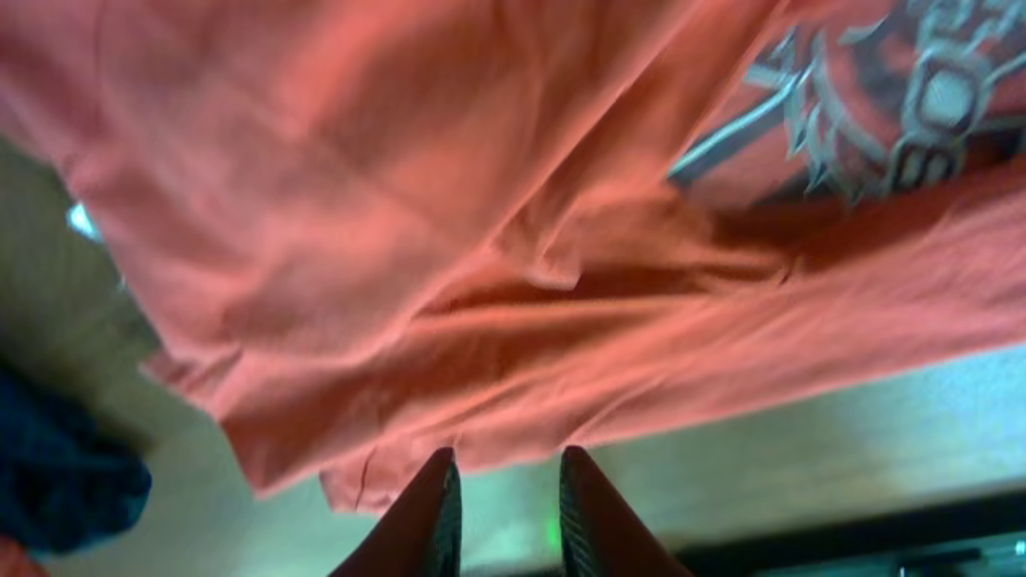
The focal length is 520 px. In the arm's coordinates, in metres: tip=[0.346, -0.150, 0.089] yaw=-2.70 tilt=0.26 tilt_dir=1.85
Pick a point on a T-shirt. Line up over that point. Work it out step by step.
T-shirt: pixel (428, 270)
Going straight down, the gripper lands at: (523, 232)
Offset right in the picture: about -0.027 m
Offset up in the picture: about -0.011 m
Picture right, in the arm's axes = (cos(yaw), sin(yaw)) = (cos(-2.70), sin(-2.70)) = (-0.904, -0.427)
Picture up, in the arm's axes = (-sin(yaw), cos(yaw)) = (0.427, -0.904)
Move = offset right * picture right + offset up * picture up = -0.027 * (-0.904, -0.427) + (-0.011) * (0.427, -0.904) = (0.020, 0.021) m
Goal = tip + move = (0.346, -0.150) + (0.020, 0.021) = (0.366, -0.129) m
Distance to move = sqrt(0.020^2 + 0.021^2) = 0.029 m
Lined up already (within 0.02 m)? 0.029 >= 0.02, so no
